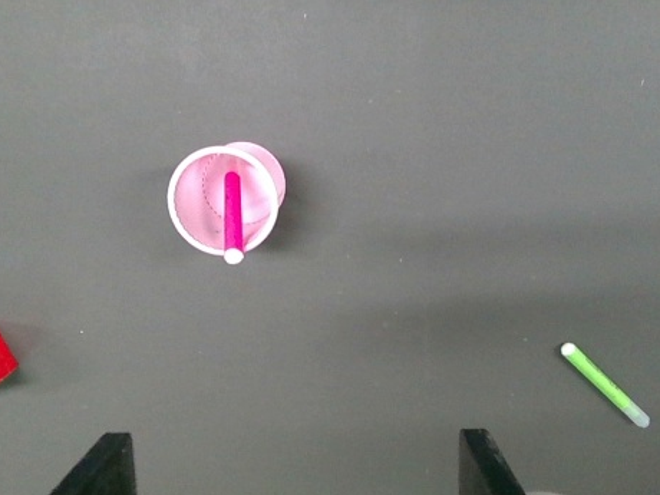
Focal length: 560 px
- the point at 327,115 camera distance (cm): 52.9
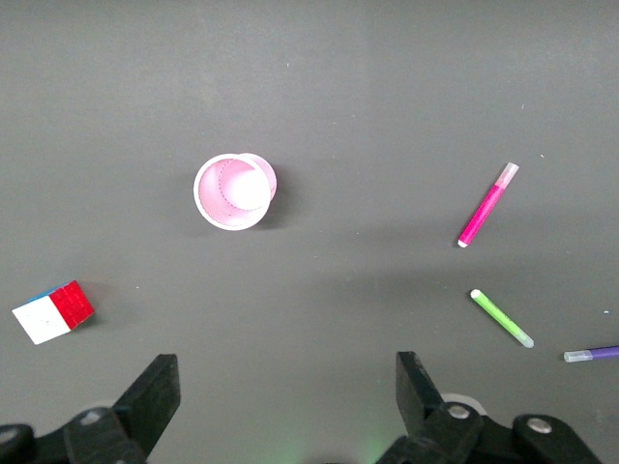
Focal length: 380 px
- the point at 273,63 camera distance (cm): 49.0
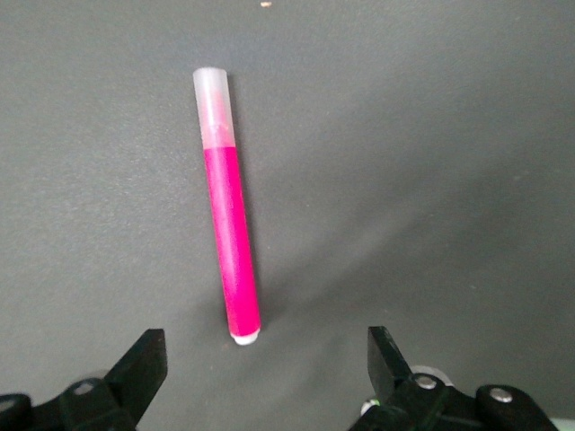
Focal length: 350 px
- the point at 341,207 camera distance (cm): 17.9
